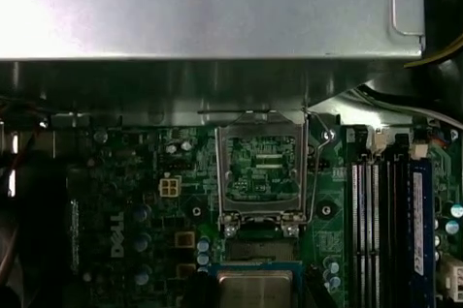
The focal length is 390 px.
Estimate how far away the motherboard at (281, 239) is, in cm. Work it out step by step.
Physical size ≈ 22.4 cm
Edge pixels: (71, 248), (460, 232)
Apparent size = √((460 − 71)² + (248 − 232)²) = 389 px
Depth = focal length × physical size / apparent size = 390 × 22.4 / 389 = 22.5 cm
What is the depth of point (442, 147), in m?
0.22
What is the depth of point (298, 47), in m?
0.08
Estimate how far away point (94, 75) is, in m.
0.10
